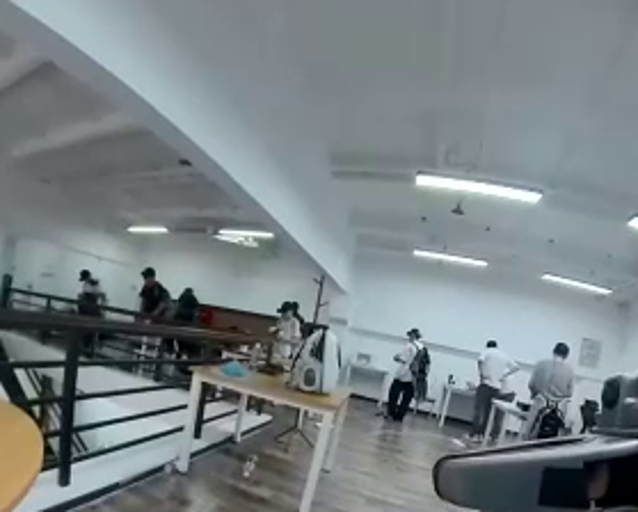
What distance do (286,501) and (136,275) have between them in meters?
5.296

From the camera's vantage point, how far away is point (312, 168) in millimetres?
4219

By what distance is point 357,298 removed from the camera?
20.653 feet

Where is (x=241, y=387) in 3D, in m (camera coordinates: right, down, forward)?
(-0.465, 0.784, 1.935)

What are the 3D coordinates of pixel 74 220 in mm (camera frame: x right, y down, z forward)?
(-4702, -947, 5947)

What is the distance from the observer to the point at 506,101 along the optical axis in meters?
3.001

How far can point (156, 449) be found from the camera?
1960 millimetres

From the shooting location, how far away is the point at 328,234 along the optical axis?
16.891 ft

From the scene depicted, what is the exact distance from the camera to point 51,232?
5.723 m

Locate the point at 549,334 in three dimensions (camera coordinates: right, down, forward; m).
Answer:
(3.967, 1.123, 5.377)

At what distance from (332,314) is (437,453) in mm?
3151

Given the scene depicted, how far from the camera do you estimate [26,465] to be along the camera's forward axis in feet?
1.431

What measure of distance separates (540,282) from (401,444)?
3866 millimetres

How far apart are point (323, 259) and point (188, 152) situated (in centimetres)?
301.7

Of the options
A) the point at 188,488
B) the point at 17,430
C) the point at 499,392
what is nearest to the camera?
the point at 17,430

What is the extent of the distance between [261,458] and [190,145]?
2.393 m

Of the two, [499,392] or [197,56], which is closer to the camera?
[197,56]

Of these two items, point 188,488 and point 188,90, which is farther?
point 188,90

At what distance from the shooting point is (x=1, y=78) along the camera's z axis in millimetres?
3231

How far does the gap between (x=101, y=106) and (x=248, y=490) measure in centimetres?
468.1

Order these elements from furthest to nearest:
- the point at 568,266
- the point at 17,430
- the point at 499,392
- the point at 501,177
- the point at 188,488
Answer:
1. the point at 568,266
2. the point at 499,392
3. the point at 501,177
4. the point at 188,488
5. the point at 17,430

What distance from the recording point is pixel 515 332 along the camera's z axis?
5523 millimetres

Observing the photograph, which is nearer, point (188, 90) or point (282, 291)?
point (188, 90)
